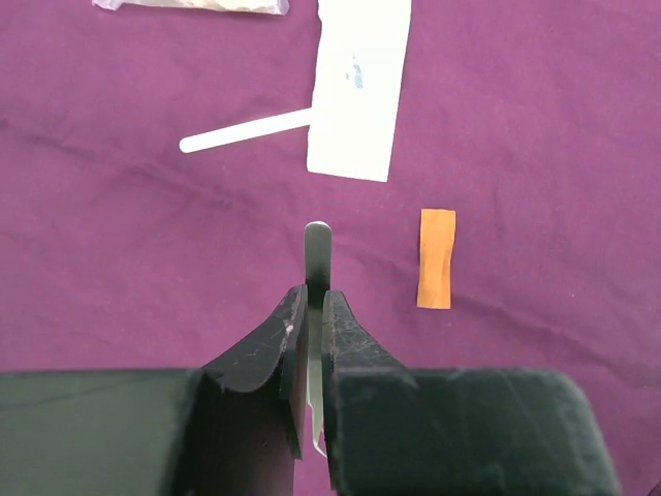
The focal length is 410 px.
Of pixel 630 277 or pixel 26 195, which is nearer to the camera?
pixel 630 277

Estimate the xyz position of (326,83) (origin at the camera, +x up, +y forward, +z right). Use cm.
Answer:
(10.1, 23.9, -0.4)

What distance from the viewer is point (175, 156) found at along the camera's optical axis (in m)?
0.259

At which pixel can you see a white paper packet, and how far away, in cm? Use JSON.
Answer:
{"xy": [358, 89], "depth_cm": 23.8}

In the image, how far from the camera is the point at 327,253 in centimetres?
14.2

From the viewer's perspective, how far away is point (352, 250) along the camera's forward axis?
0.254m

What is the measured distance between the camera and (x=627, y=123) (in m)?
0.230

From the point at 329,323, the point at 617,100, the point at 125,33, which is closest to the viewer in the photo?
the point at 329,323

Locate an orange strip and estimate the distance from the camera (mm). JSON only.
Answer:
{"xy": [435, 258], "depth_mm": 247}

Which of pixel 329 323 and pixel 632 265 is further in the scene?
pixel 632 265

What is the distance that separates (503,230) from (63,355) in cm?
30.8

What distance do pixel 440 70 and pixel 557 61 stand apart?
6.6 cm

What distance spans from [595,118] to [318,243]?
19.6 centimetres

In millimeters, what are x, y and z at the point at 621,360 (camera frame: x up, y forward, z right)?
(-65, 244, 175)

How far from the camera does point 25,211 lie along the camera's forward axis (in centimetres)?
27.3

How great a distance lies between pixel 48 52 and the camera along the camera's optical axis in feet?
0.852

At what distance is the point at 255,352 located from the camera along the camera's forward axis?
0.283 feet

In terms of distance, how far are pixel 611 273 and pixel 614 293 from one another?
0.013 m

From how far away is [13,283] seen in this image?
28.0 centimetres
